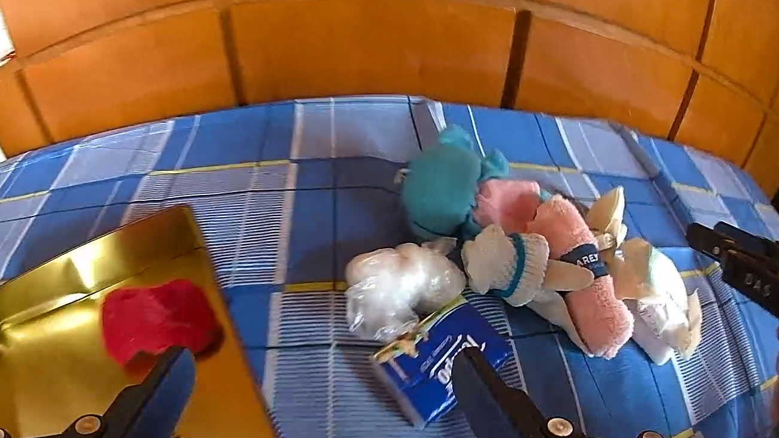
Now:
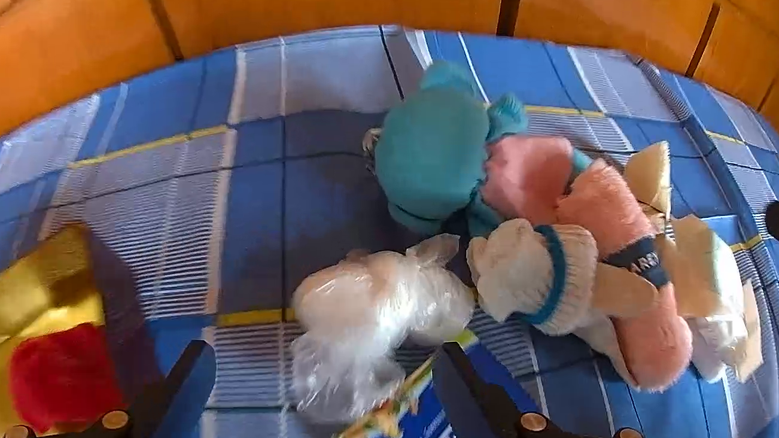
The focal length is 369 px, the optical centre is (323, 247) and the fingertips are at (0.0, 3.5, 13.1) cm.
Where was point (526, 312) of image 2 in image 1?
[499, 288]
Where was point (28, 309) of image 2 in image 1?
[115, 272]
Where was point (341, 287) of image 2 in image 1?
[380, 260]
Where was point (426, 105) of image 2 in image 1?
[437, 155]
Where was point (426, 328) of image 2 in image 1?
[433, 295]
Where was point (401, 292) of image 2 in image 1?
[417, 265]
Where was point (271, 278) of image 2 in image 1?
[325, 263]
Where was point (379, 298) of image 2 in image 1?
[403, 268]
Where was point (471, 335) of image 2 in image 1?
[462, 298]
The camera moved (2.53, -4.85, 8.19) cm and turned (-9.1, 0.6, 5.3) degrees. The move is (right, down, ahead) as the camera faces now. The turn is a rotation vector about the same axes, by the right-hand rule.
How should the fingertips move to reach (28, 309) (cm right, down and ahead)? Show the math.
In image 1: (115, 272)
Lens distortion: too large to triangulate
Estimated depth ≈ 19.0 cm
Right of the camera ≈ -20.2 cm
Down from the camera ≈ 4.2 cm
From the fingertips = (right, down, depth) - fingertips = (-20.2, 4.2, 19.0) - (0.0, 3.5, 13.1) = (-20.2, 0.7, 5.9) cm
Between the fingers? no
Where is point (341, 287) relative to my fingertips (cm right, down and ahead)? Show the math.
In image 1: (380, 260)
Lens distortion: small
With the camera's turn undone = (380, 260) rotated by (9.1, -0.6, -5.3) degrees = (375, 196)
Disparity in y = 196 - 287 = -91 px
Pixels from centre = 196 - 247 = -51 px
Depth = (focal length · move down - pixels from centre · move ahead) / disparity = (369 · (-4.85) - (-51) · 8.19) / (-91) = (-1789.65 - (-417.69)) / (-91) = -1371.96 / (-91) = 15.1 cm
Right of the camera = (x - centre x) · depth / focal length = (341 - 323) · 15.1 / 369 = 0.7 cm
Down from the camera = (y - centre y) · depth / focal length = (287 - 247) · 15.1 / 369 = 1.6 cm
From the fingertips = (right, down, depth) - fingertips = (0.7, 1.6, 15.1) - (0.0, 3.5, 13.1) = (0.7, -1.9, 2.0) cm
Between the fingers? no
